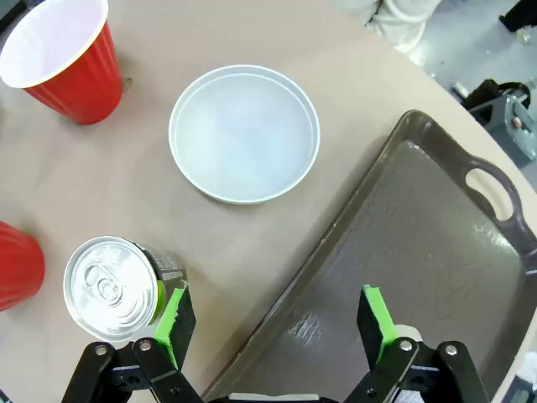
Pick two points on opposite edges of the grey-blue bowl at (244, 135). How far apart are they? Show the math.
Physical size ≈ 11.3 cm
Edges: (169, 134), (320, 134)
Size in the image = 320 − 169 = 151 px
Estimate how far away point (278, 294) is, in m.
0.248
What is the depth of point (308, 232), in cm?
26.0
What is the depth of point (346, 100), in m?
0.289
